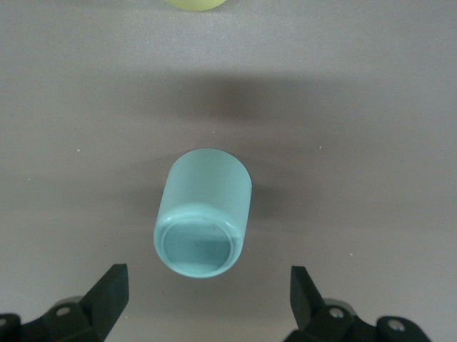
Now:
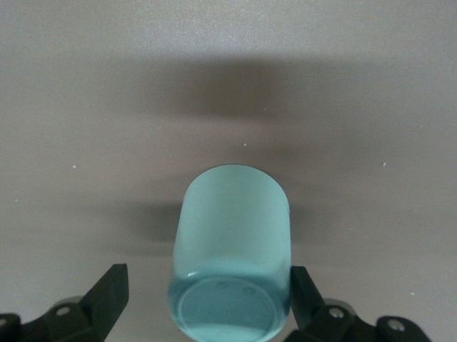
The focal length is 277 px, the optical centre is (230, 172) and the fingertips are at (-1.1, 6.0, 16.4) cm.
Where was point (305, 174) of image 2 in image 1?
[266, 157]
